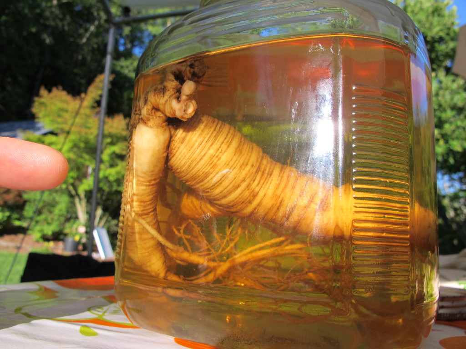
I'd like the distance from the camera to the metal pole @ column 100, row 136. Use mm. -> 3657
